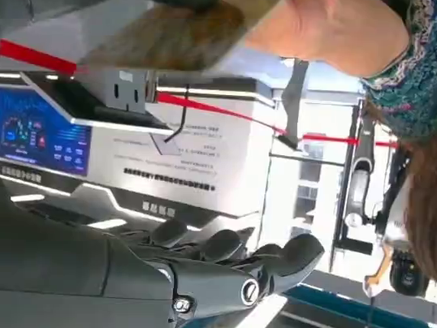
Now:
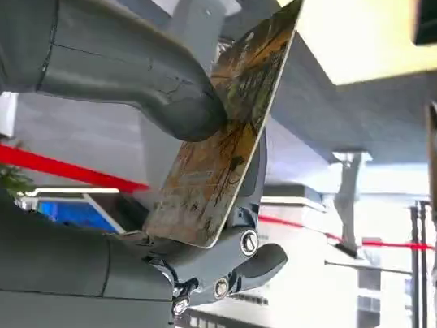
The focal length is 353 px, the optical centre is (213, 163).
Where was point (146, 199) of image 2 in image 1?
[88, 80]
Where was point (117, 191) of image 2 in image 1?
[56, 73]
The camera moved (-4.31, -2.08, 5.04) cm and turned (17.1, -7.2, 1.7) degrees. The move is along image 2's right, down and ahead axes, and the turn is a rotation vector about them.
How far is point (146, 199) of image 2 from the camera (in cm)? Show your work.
Same point in image 1: (88, 80)
Lens distortion: small
Without the rotation = (88, 80) rotated by (-17.1, 7.2, -1.7) degrees = (138, 191)
Shift in x = 138 − 146 = -8 px, too small to triangulate
Depth by eye ≈ 126.7 cm
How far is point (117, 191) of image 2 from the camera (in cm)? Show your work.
Same point in image 1: (56, 73)
Lens distortion: small
Without the rotation = (56, 73) rotated by (-17.1, 7.2, -1.7) degrees = (109, 186)
Shift in x = 109 − 117 = -8 px, too small to triangulate
Depth by eye ≈ 131.0 cm
